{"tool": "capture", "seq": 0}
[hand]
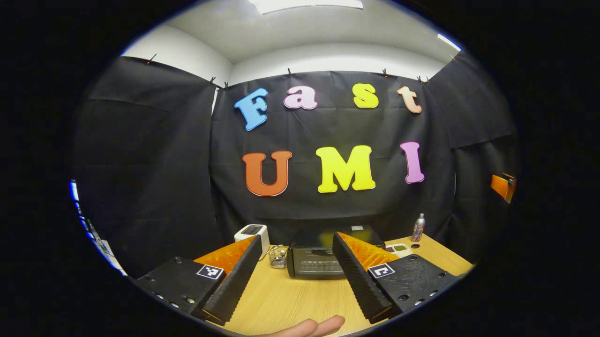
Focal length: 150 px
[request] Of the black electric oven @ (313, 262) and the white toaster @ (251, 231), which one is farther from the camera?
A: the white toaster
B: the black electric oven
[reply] A: the white toaster
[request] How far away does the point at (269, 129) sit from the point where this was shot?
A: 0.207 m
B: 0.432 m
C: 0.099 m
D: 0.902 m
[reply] D: 0.902 m
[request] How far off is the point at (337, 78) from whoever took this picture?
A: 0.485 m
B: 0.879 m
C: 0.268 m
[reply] B: 0.879 m
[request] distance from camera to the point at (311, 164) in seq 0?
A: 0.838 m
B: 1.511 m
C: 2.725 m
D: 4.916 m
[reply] A: 0.838 m
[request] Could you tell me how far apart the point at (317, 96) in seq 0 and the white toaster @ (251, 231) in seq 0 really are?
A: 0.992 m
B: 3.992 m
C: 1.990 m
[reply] A: 0.992 m
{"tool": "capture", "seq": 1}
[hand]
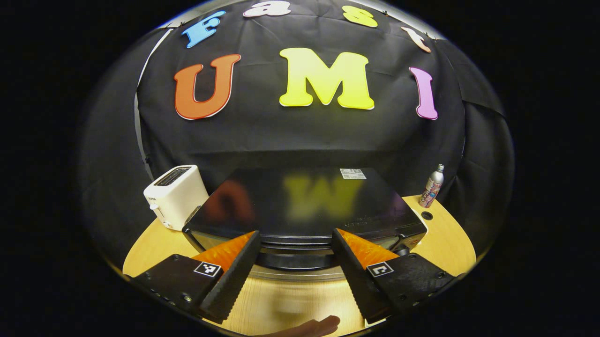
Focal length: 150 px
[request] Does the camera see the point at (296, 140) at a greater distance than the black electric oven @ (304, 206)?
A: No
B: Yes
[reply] B: Yes
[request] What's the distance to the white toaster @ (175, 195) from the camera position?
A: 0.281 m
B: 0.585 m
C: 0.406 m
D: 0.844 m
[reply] A: 0.281 m
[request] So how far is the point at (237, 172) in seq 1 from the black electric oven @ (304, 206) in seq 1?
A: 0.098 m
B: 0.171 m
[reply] B: 0.171 m
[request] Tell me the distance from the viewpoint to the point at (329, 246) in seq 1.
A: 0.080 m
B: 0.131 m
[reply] B: 0.131 m
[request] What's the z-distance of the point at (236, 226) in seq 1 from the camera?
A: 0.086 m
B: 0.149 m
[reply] B: 0.149 m
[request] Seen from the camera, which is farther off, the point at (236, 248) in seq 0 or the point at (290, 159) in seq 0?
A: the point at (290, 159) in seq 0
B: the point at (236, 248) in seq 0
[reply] A: the point at (290, 159) in seq 0
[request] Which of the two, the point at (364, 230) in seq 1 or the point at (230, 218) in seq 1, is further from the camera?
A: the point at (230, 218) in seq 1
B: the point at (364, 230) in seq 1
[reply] A: the point at (230, 218) in seq 1
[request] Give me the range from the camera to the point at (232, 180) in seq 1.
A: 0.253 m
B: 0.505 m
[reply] A: 0.253 m
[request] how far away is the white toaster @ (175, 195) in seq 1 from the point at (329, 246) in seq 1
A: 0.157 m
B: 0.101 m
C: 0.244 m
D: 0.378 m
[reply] D: 0.378 m
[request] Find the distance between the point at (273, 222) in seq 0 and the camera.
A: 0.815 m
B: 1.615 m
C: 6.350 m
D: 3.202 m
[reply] A: 0.815 m
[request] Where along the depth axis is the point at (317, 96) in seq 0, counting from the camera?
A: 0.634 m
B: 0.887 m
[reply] B: 0.887 m
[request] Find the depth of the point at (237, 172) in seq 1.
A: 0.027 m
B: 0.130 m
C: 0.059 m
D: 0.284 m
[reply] D: 0.284 m
